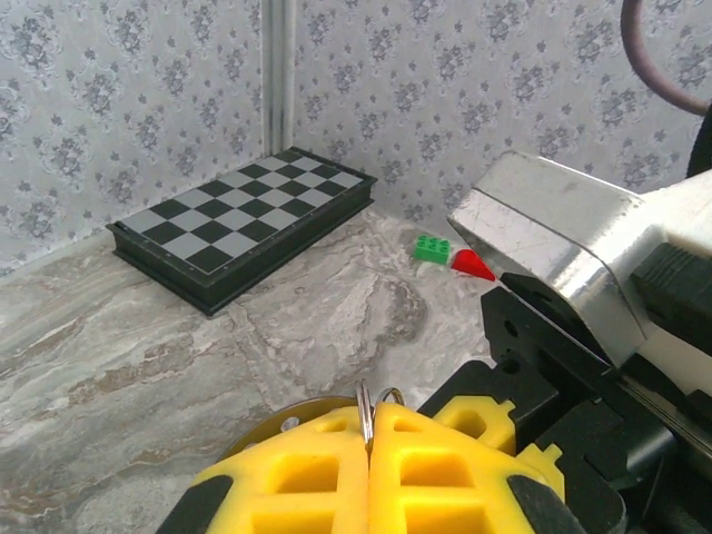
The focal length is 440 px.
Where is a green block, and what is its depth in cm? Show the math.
Location: (431, 249)
Opposite edges: (415, 246), (448, 252)
Size in pixels = sqrt((448 - 415)^2 + (252 - 246)^2) = 34 px
True size ≈ 4.8 cm
Depth = focal length * true size / size in pixels = 440 * 4.8 / 34 = 62.1 cm
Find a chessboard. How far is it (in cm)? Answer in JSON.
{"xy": [214, 239], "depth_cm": 53.7}
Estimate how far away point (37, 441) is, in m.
0.362
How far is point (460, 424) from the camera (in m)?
0.134
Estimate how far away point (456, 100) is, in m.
0.648
